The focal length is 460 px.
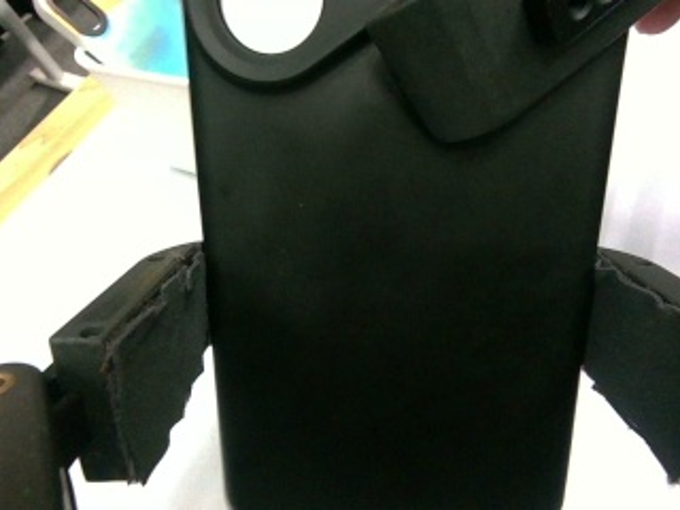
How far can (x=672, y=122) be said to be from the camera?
0.904 ft

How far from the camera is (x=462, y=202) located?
7.9cm

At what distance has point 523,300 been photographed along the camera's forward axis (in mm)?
80

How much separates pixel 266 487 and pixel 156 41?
28.5 centimetres

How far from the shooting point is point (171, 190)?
32.4cm

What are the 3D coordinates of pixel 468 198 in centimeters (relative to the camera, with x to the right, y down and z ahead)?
(2.2, -1.0, 7.9)

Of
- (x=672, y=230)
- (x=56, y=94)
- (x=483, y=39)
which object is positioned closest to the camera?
(x=483, y=39)

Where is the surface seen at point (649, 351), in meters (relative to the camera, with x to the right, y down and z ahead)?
(0.048, 0.015, 0.071)

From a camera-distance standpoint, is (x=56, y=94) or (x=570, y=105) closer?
(x=570, y=105)

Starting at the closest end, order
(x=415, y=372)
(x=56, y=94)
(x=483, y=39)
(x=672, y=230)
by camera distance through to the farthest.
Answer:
(x=483, y=39) → (x=415, y=372) → (x=672, y=230) → (x=56, y=94)

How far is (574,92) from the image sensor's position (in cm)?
7.1

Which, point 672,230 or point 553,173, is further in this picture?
point 672,230

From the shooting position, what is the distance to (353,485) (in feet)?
0.296

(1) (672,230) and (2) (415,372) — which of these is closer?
(2) (415,372)

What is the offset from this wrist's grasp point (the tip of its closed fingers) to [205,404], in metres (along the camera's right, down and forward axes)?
(-0.081, 0.070, 0.124)

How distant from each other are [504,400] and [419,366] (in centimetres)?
1.7

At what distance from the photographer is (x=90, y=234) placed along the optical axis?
31.7cm

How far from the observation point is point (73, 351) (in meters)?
0.061

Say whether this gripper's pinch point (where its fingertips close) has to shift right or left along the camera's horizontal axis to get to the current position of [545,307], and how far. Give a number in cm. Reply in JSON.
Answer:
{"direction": "right", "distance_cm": 2.4}

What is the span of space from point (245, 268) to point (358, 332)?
0.024m

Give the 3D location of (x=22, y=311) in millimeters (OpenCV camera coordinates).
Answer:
(-201, 36, 293)

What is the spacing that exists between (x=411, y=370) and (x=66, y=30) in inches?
10.87

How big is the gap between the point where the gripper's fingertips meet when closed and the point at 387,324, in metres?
0.030

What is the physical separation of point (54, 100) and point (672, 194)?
5.948ft

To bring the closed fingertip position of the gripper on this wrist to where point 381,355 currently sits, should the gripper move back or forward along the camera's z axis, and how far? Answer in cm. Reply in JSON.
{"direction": "back", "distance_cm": 2.8}

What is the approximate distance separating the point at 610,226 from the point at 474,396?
20.9 centimetres

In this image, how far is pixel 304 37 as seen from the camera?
0.076 metres
